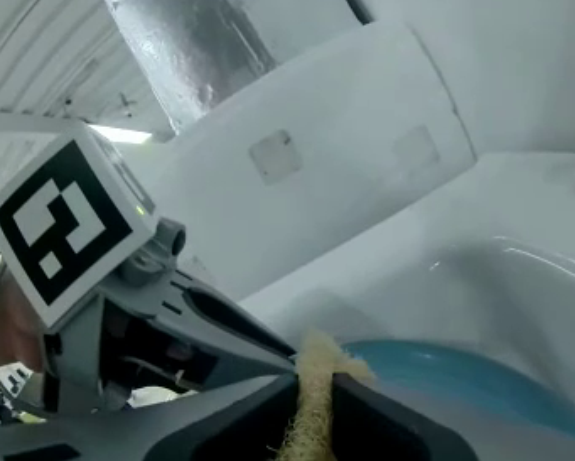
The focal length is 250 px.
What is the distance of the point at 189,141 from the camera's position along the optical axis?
13.05 inches

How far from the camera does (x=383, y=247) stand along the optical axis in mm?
236

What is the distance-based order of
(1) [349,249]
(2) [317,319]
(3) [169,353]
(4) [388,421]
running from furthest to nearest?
(1) [349,249], (2) [317,319], (3) [169,353], (4) [388,421]

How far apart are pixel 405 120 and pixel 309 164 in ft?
0.469

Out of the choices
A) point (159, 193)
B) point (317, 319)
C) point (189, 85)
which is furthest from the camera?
point (189, 85)

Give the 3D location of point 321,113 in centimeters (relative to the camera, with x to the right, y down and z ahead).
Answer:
(4.1, -15.0, 31.4)

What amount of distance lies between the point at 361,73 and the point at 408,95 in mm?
69

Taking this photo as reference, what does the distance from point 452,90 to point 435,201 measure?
0.174 meters

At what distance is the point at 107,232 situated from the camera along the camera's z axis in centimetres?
9.5

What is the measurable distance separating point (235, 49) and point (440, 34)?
1.002 ft

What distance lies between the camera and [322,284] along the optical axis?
9.50 inches

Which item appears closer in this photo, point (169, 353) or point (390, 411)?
point (390, 411)

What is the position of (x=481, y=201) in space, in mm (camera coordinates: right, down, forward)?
(174, -29, 194)

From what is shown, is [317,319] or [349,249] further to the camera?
[349,249]

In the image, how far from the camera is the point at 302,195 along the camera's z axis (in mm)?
336

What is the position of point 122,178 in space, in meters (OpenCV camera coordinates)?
(-0.078, -0.025, 0.111)

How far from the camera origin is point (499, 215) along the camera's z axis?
0.163 m

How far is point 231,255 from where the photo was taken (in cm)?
35.7

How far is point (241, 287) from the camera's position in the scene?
368 millimetres

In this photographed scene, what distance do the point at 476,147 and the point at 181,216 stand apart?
0.425 m

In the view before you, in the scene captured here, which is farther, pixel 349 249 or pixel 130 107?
pixel 130 107

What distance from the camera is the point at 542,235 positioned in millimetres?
118

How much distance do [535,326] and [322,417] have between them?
0.157 meters
